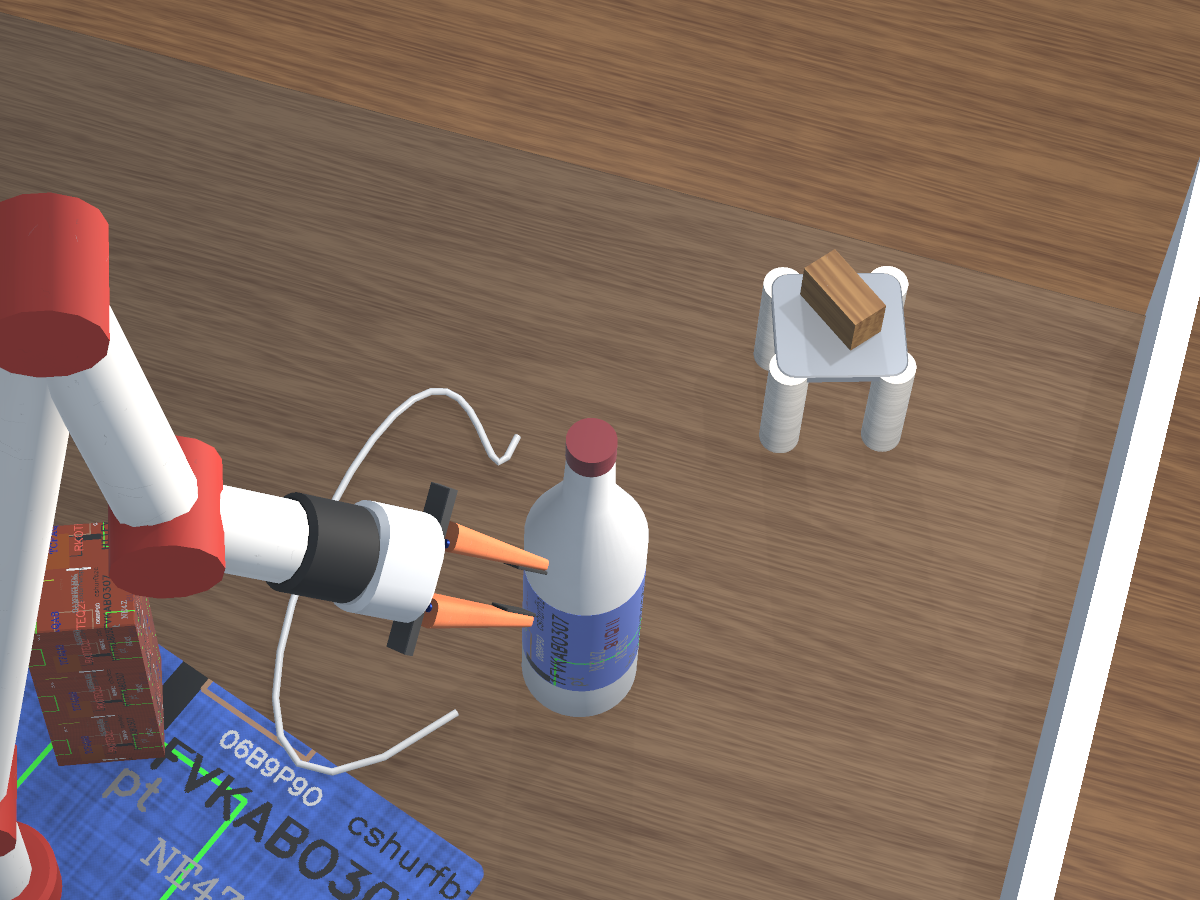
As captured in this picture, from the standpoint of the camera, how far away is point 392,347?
2.180 m

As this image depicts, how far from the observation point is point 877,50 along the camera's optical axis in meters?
3.339

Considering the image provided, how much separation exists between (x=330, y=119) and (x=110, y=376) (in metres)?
0.900

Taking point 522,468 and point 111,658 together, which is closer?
point 111,658

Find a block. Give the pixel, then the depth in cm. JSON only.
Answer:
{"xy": [842, 299], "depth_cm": 206.2}

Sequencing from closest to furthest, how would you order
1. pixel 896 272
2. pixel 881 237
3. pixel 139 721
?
1. pixel 139 721
2. pixel 896 272
3. pixel 881 237

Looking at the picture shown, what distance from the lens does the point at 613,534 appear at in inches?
73.41

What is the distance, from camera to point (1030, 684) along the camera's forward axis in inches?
81.38

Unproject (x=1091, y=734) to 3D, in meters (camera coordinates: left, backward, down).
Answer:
(-0.289, -1.834, 0.167)

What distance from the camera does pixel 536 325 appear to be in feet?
7.192

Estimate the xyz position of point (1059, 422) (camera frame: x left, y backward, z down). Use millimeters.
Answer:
(-319, -2166, -19)

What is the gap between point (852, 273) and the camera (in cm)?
207.2

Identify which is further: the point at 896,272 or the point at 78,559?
the point at 896,272

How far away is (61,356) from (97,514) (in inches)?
29.88

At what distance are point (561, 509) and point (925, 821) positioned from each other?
1.144 ft

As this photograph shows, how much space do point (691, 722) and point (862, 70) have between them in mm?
1423

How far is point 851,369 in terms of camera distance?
207.4 centimetres

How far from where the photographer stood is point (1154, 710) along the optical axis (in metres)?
2.968
